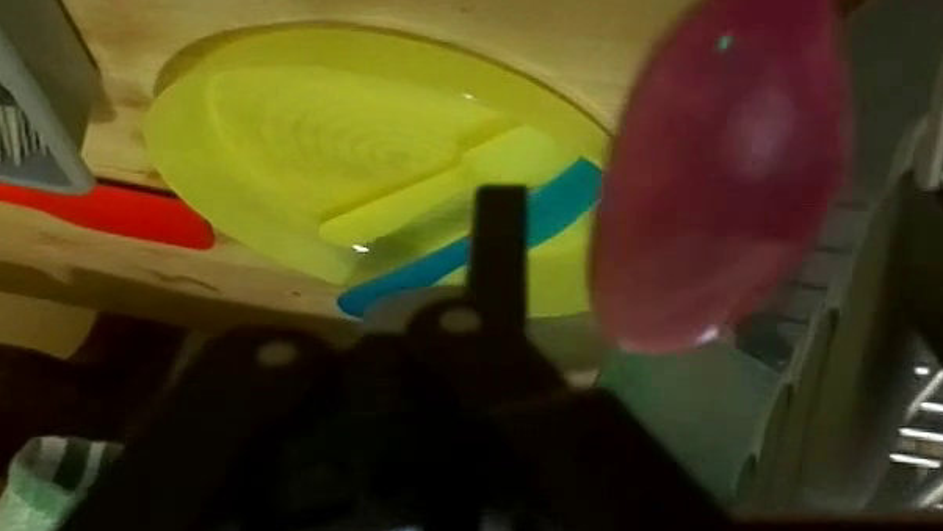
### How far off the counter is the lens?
18.9 cm

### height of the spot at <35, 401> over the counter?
7.4 cm

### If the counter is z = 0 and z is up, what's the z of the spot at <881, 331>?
11.7 cm

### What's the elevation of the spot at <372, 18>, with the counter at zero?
0.0 cm

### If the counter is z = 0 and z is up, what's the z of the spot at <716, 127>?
11.3 cm

